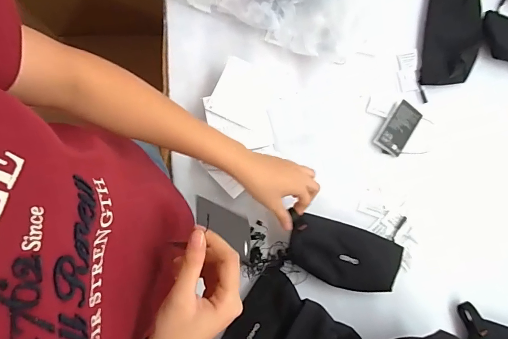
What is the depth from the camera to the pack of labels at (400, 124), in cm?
61.5
